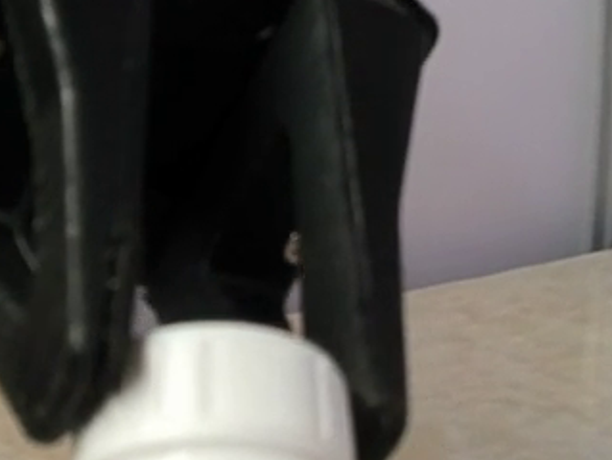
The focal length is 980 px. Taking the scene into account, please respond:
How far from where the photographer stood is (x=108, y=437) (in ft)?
0.30

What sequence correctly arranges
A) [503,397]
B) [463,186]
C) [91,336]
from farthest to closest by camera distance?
[463,186] > [503,397] > [91,336]

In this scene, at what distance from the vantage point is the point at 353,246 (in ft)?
0.39

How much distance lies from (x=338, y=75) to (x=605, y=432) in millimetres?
562

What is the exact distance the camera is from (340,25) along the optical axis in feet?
0.47

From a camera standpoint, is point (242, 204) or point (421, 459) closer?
point (242, 204)

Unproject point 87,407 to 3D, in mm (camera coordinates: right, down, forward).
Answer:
(-21, 17, 93)

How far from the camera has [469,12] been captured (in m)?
0.86

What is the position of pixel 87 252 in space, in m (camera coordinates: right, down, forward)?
(-0.022, 0.002, 0.096)

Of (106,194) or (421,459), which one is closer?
(106,194)

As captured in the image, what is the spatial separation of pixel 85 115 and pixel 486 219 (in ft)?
2.82

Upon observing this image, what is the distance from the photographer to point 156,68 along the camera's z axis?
0.15 meters

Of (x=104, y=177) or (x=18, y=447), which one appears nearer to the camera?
(x=104, y=177)

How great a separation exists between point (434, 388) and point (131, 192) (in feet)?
2.04

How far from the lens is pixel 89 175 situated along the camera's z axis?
0.10m

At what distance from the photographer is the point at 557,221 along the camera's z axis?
3.212ft

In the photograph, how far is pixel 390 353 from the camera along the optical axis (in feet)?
0.36

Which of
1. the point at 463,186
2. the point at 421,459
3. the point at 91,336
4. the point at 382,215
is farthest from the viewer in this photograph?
the point at 463,186

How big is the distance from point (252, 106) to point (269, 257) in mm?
25

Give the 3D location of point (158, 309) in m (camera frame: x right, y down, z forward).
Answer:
(-0.026, 0.014, 0.170)

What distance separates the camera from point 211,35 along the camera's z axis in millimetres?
153

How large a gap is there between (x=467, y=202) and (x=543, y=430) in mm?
320

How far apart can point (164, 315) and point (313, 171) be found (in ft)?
0.16
